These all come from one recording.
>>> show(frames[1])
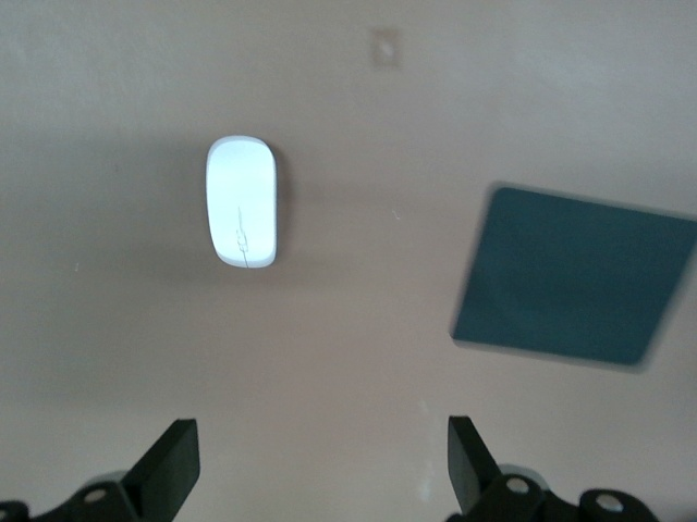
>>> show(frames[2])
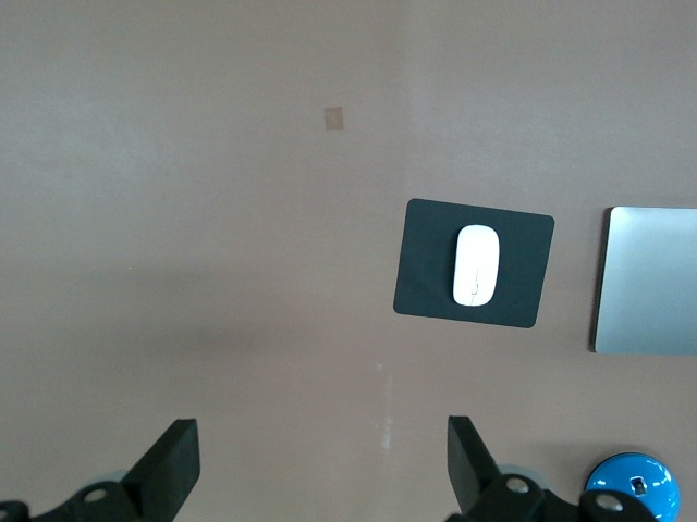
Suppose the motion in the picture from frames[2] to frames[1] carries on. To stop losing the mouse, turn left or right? Left.
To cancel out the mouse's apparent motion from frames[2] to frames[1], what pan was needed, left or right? Left.
